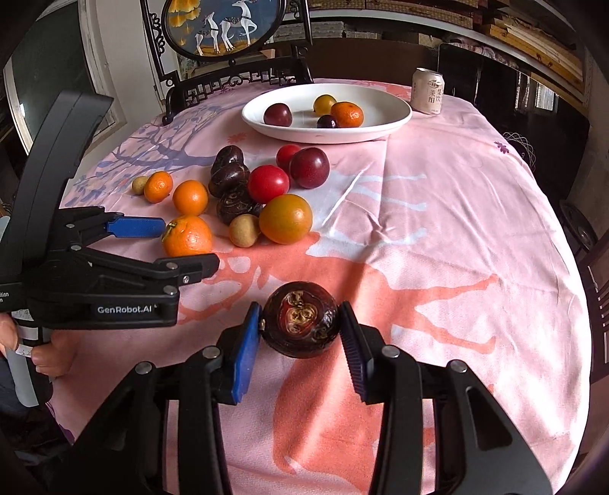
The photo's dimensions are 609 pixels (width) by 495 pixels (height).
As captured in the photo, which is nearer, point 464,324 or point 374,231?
point 464,324

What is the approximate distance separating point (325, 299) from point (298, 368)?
0.143 ft

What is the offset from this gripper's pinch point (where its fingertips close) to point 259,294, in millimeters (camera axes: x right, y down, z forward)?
(-29, -7, 22)

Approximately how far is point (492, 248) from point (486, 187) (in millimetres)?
97

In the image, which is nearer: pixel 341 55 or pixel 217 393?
pixel 217 393

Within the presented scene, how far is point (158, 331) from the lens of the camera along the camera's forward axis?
135 mm

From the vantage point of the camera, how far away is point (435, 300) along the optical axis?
132mm

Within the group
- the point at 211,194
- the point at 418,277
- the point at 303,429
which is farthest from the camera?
the point at 211,194

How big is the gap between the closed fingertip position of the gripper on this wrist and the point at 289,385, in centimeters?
4.3

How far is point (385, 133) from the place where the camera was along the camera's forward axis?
9.66 inches

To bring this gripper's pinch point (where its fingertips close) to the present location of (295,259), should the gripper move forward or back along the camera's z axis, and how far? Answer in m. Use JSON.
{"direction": "forward", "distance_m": 0.038}

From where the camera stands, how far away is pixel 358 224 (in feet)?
0.60

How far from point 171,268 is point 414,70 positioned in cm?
124.2

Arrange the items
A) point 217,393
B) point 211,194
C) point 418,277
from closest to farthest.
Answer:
1. point 217,393
2. point 418,277
3. point 211,194

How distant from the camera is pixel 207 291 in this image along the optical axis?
15.4cm

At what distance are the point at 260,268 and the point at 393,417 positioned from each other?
13.5 centimetres

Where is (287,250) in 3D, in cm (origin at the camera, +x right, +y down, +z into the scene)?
(-1.0, 0.1, 17.3)

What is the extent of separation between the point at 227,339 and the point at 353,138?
0.24 meters

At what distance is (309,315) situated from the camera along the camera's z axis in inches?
4.21

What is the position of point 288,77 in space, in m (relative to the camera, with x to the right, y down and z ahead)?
(-0.034, -0.443, 0.490)

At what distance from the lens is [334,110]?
0.26 meters

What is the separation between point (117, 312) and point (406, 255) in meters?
0.17

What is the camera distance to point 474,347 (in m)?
0.11

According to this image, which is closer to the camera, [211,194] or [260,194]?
[260,194]

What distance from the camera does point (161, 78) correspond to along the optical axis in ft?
1.36

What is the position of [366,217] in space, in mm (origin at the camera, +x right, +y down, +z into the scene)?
(53, -25, 186)

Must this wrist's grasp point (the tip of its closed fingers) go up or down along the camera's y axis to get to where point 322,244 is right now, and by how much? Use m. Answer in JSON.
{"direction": "up", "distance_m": 0.040}
